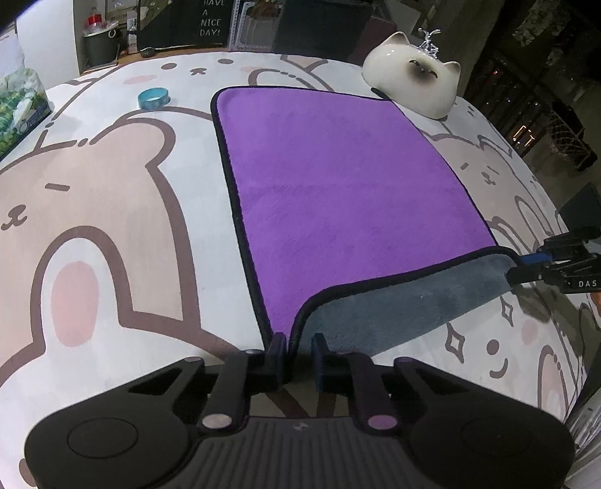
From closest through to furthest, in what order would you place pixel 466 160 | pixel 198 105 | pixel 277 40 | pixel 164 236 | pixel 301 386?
pixel 301 386 < pixel 164 236 < pixel 198 105 < pixel 466 160 < pixel 277 40

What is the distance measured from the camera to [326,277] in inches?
7.87

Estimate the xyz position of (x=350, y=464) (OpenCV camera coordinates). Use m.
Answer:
(0.010, 0.038, 0.046)

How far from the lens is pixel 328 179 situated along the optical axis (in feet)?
0.809

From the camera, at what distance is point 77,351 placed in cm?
13.5

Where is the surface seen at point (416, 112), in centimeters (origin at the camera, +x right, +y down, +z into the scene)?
(20.4, -28.4, 40.2)

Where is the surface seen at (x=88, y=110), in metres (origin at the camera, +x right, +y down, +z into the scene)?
(-0.266, -0.207, 0.231)

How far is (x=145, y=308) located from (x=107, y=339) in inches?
1.33

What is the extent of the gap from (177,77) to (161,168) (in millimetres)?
201

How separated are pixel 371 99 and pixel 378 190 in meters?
0.222

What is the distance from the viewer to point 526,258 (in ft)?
0.810

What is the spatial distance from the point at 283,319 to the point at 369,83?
45.0cm

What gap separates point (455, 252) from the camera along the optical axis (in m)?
0.253

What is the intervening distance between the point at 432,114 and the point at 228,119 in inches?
14.17

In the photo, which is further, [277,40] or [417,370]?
[277,40]

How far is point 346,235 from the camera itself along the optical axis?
0.729ft

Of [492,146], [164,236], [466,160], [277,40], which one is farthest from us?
[277,40]

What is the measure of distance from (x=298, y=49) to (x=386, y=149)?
94.2 centimetres

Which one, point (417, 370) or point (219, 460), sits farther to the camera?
point (417, 370)

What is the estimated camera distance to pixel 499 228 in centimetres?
31.2

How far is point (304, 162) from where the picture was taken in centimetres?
25.0

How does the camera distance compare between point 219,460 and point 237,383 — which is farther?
point 237,383

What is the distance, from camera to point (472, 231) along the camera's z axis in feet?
0.916
